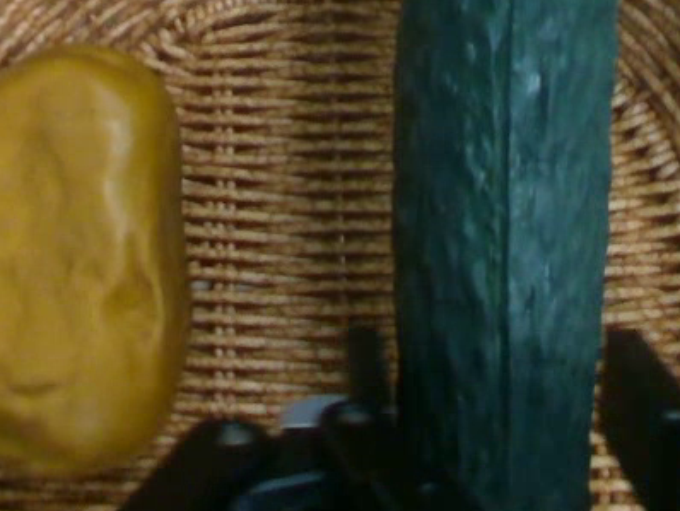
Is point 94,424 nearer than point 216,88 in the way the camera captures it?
Yes

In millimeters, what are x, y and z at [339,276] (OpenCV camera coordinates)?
(0, 5, 248)

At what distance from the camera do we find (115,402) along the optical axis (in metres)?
0.205

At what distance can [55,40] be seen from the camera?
0.261 m

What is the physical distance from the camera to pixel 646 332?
0.234m

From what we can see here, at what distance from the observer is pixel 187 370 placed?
24.9 centimetres

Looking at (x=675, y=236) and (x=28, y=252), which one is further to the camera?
(x=675, y=236)

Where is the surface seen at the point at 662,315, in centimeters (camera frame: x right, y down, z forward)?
(7.2, 1.3, 23.4)

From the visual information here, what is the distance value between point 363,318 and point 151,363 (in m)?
0.057

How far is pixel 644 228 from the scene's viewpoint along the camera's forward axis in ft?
0.783

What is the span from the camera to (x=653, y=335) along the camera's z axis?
0.766 feet

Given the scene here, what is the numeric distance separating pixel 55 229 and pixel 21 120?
2.4cm

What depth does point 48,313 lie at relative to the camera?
0.666 ft

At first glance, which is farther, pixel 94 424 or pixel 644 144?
pixel 644 144

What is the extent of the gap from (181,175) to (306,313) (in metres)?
0.044

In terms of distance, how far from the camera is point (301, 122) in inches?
10.11

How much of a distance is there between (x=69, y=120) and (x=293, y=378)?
0.080 meters

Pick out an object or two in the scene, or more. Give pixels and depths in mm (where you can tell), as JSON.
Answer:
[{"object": "yellow-brown potato", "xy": [46, 255], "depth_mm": 205}, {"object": "long dark green cucumber", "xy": [520, 125]}]
